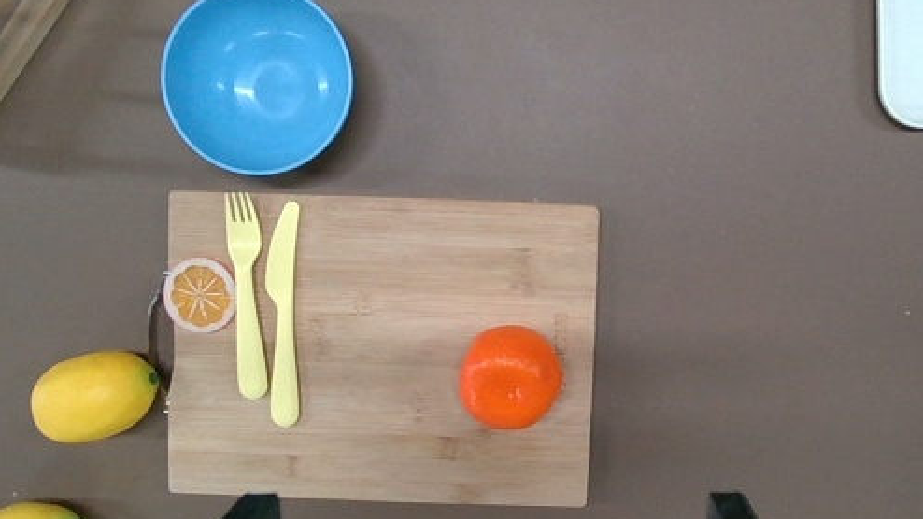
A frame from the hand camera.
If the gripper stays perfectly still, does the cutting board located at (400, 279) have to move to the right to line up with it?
yes
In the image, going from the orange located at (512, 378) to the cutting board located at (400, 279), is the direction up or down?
up
